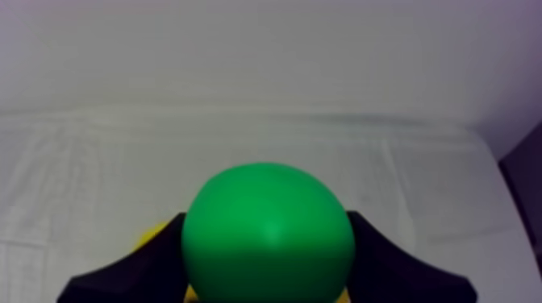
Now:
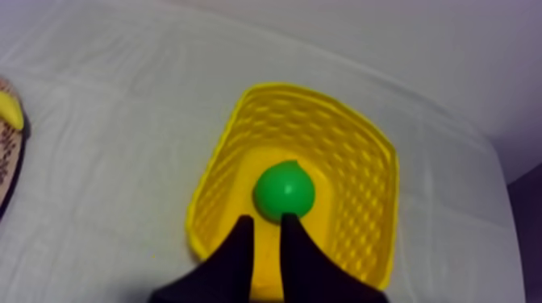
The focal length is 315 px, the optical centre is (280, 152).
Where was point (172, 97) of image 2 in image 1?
[92, 231]
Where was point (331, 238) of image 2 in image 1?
out of view
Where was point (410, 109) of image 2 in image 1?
[371, 138]
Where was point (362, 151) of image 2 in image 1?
hidden
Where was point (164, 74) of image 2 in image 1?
[79, 205]
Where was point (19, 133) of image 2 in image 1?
out of view
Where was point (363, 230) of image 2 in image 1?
out of view
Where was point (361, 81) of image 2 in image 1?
[302, 127]
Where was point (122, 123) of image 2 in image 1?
[55, 277]
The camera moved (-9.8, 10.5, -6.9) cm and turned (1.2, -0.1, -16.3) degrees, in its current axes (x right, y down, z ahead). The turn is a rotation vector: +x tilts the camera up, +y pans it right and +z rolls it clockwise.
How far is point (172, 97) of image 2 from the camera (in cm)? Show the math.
Same point in image 1: (92, 231)
Lens distortion: too large to triangulate
Estimated depth: about 37.9 cm
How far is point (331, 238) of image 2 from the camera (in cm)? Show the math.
Same point in image 1: out of view, so can't triangulate
Estimated depth: about 34.4 cm
